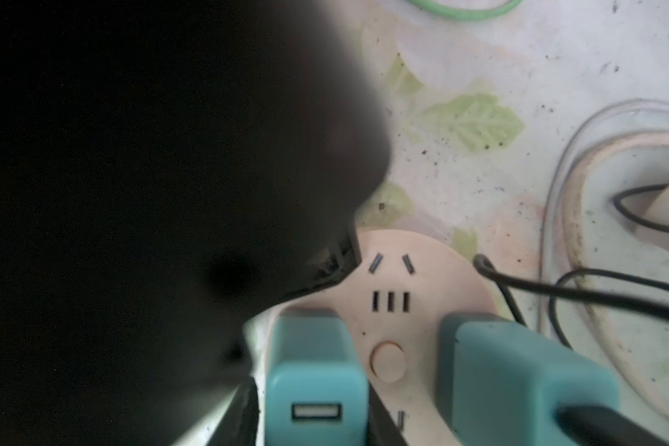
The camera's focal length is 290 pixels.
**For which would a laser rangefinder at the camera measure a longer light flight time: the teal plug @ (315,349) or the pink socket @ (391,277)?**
the pink socket

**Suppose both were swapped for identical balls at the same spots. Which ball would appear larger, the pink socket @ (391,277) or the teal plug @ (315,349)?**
the teal plug

